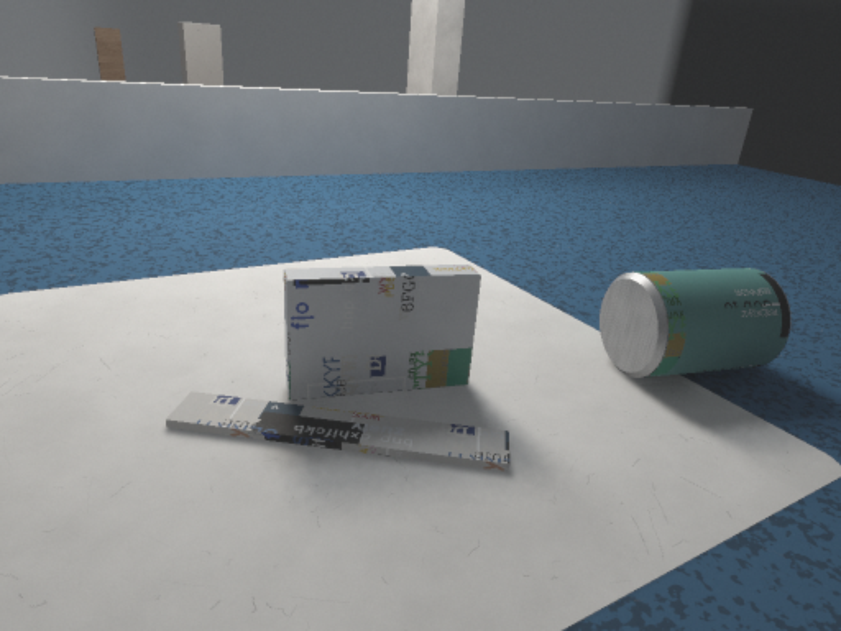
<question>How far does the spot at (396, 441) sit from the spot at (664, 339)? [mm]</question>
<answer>188 mm</answer>
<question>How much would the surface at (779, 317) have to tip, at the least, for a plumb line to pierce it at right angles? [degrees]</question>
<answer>65°</answer>
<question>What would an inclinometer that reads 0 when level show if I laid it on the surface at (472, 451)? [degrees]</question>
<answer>2°</answer>
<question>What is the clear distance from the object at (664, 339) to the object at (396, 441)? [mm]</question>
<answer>119 mm</answer>
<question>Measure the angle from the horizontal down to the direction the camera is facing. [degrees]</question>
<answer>24°</answer>
